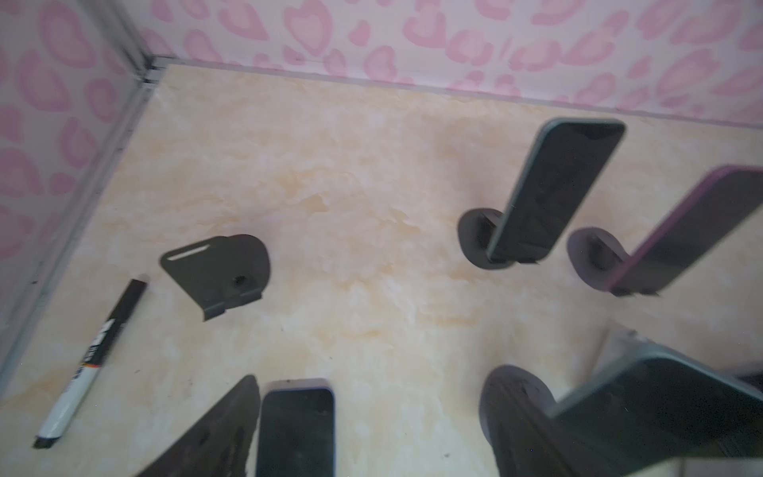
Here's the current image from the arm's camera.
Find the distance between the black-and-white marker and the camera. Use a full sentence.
The distance between the camera and the black-and-white marker comes out to 24.6 cm.

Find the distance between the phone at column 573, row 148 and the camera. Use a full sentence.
The distance between the camera and the phone at column 573, row 148 comes out to 21.9 cm.

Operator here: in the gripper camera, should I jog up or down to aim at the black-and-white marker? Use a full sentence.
From the wrist cam's viewpoint, getting the tool on the black-and-white marker means going down.

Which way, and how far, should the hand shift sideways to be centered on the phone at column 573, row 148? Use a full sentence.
To be in line with the phone at column 573, row 148, the fingertips should slide 16.9 cm to the right.

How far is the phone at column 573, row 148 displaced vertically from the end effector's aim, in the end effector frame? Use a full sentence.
In the wrist camera image, the vertical offset of the phone at column 573, row 148 from the gripper's pointing line is 5.1 cm up.

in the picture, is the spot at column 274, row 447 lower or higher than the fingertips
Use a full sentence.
The spot at column 274, row 447 is lower in the picture.

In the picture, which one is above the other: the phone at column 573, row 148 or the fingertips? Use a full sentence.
In the picture, the phone at column 573, row 148 is above the fingertips.

